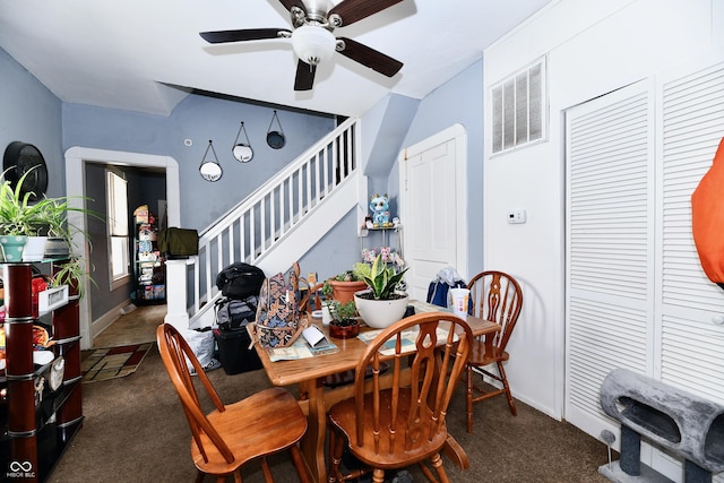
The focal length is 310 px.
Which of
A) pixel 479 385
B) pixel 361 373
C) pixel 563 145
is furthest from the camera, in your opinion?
pixel 479 385

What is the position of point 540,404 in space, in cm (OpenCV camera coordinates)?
(121, 111, 213)

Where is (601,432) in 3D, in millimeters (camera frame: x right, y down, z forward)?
(1286, 1028, 1681)

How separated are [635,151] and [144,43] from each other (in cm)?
338

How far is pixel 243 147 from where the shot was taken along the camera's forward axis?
14.8 ft

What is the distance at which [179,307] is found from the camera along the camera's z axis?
2926mm

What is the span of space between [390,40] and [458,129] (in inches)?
37.3

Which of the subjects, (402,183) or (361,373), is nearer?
(361,373)

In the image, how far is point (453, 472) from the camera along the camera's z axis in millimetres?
1573

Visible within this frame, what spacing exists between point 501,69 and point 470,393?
7.64 ft

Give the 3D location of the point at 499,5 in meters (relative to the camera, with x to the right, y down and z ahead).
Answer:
(0.89, -1.53, 2.03)

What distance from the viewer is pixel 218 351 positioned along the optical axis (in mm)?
2904

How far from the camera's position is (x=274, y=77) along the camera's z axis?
2959mm

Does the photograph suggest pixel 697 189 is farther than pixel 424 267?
No

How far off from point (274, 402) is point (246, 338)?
1.45 m

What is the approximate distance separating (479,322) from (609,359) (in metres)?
0.80

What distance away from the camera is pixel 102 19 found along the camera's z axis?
2141 millimetres

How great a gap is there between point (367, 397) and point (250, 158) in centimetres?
396

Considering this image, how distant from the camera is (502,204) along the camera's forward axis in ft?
7.87

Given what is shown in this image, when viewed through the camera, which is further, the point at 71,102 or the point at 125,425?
the point at 71,102

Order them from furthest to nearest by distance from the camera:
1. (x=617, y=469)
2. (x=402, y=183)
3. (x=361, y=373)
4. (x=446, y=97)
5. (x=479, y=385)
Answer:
1. (x=402, y=183)
2. (x=446, y=97)
3. (x=479, y=385)
4. (x=617, y=469)
5. (x=361, y=373)

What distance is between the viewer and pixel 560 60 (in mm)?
1988

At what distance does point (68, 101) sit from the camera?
3424 mm
